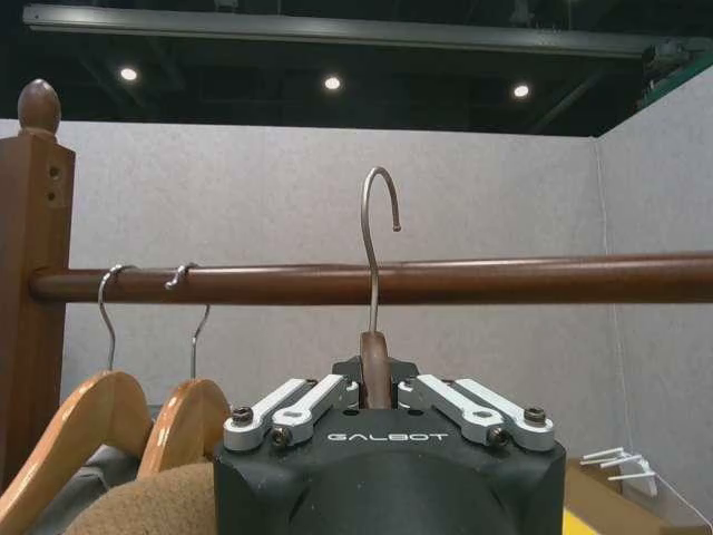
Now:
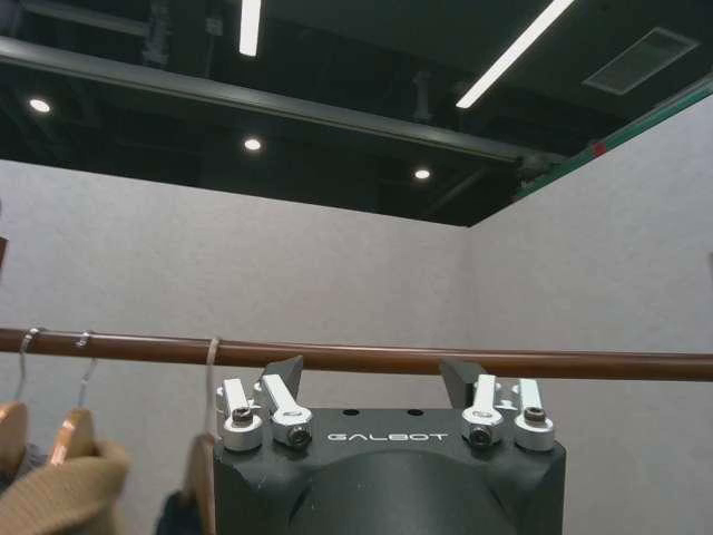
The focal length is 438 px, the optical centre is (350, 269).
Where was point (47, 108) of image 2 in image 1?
[134, 75]
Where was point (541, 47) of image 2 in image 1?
out of view
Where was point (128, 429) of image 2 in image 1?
[246, 379]
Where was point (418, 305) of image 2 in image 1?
[539, 234]
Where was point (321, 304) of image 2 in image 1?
[428, 241]
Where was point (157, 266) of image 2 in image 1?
[254, 215]
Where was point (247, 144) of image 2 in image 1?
[327, 83]
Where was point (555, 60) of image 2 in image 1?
out of view
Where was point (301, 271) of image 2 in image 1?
[403, 206]
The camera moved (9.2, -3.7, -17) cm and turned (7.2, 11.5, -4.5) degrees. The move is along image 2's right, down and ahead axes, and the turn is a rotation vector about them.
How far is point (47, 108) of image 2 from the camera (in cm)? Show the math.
Match in image 1: (134, 75)
Lens distortion: small
With the camera's turn undone = (134, 75) rotated by (-7.2, -11.5, 4.5) degrees = (43, 98)
Disparity in y = 98 - 108 = -10 px
Pixels from centre = 98 - 269 = -171 px
Depth = (focal length * move down - pixels from centre * move ahead) / disparity = (438 * (-3.7) - (-171) * (-17)) / (-10) = (-1620.6 - 2907) / (-10) = -4527.6 / (-10) = 452.8 cm
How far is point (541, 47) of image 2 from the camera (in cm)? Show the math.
Match in image 1: out of view, so can't triangulate
Depth by eye ~ 338.1 cm
